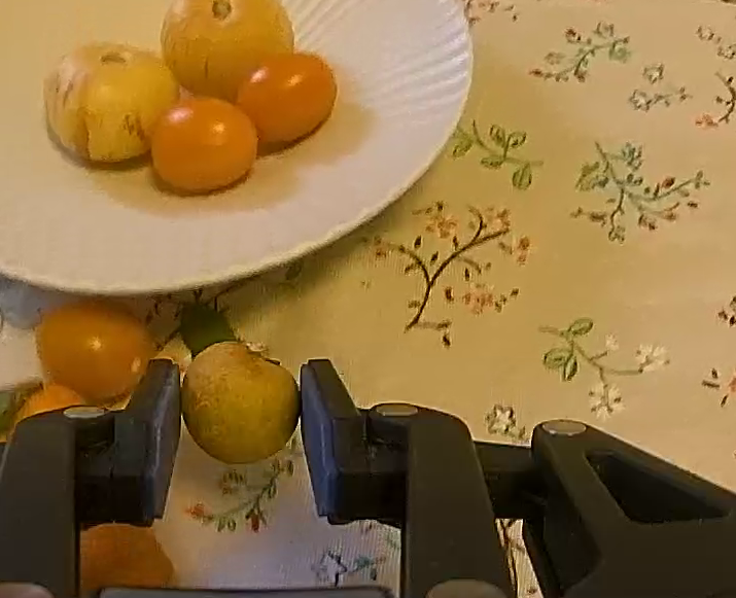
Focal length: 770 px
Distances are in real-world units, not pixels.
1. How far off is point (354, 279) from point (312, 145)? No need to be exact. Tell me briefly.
My estimate is 0.05m.
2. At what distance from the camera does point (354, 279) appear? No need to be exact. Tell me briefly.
The camera is 0.24m from point (354, 279).
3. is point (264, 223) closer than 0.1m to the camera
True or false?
False.
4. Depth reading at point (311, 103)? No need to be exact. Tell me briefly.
That's 0.26m.
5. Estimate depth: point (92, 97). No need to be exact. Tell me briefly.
0.24m or so.
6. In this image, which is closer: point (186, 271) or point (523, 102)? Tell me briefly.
I'd say point (186, 271).
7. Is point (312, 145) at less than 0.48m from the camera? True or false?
True.
